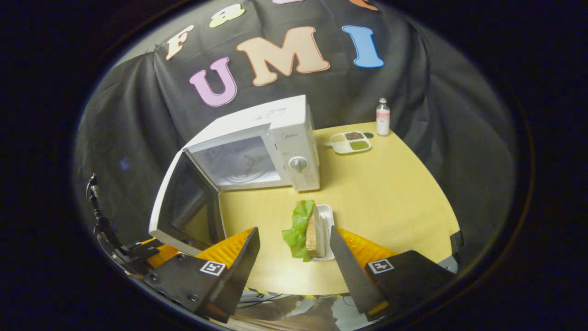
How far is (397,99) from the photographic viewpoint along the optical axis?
56.4cm

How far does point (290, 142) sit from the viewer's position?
1.099 feet

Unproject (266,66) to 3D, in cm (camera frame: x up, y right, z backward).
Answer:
(52.7, -12.5, -50.3)

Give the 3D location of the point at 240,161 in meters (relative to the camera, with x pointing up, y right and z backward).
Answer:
(0.039, -0.237, -0.614)

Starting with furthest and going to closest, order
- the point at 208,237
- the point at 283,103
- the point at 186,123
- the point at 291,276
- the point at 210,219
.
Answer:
the point at 186,123, the point at 283,103, the point at 210,219, the point at 208,237, the point at 291,276

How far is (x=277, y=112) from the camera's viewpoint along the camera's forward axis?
0.392 metres

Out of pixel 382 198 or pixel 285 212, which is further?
pixel 285 212

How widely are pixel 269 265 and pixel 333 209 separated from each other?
0.245 meters

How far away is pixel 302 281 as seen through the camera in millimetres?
247

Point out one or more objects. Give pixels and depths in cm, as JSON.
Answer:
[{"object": "lettuce sandwich", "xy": [305, 229], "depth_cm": 23.1}, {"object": "smooth yellow wooden table", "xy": [390, 193], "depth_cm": 36.3}, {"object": "boxy white microwave oven", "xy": [257, 147], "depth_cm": 64.5}]

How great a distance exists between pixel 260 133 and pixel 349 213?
0.333 m

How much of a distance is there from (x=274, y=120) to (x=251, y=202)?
1.069 feet

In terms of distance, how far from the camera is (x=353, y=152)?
21.55 inches

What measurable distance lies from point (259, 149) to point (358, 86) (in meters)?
0.591

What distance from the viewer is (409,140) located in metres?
0.725

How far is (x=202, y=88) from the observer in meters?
0.559

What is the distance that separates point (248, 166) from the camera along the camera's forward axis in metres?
0.570

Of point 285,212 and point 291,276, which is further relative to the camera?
point 285,212
